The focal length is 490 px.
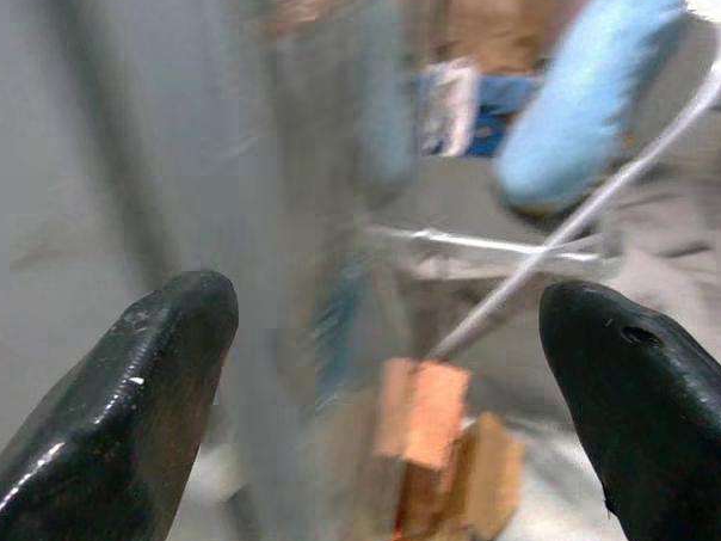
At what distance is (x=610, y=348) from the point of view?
0.254 ft

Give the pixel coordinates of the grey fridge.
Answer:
[104, 141]

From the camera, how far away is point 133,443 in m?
0.06

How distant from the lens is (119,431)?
59 mm

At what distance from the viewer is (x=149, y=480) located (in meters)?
0.07

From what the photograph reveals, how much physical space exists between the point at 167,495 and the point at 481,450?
2.849ft

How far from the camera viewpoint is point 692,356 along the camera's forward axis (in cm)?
6.6

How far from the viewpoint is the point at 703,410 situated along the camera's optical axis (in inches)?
2.36

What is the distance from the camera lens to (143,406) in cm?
6.3

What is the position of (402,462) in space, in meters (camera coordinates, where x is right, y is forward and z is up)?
(0.063, 0.718, -0.284)

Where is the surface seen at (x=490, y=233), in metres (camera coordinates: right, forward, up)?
(0.221, 0.829, 0.063)

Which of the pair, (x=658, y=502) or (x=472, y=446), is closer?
(x=658, y=502)

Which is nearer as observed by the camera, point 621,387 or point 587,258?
point 621,387

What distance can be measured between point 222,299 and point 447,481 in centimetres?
76.2

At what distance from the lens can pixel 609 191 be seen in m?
0.71

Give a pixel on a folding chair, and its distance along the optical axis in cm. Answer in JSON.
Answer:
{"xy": [532, 240], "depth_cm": 81.7}

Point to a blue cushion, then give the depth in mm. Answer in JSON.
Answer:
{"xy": [580, 98], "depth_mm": 781}

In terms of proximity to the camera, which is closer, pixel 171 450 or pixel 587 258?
pixel 171 450

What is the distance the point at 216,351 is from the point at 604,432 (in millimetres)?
70

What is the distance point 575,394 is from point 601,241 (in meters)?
0.76
